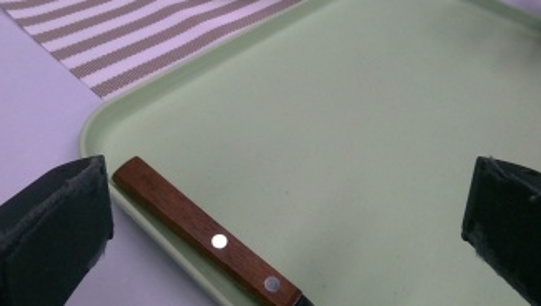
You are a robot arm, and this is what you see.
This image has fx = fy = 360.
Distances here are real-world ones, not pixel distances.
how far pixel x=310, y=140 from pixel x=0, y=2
~24.7 cm.
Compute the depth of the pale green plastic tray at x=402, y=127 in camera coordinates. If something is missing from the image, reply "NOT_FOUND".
~23.1 cm.
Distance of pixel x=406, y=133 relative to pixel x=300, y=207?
~9.2 cm.
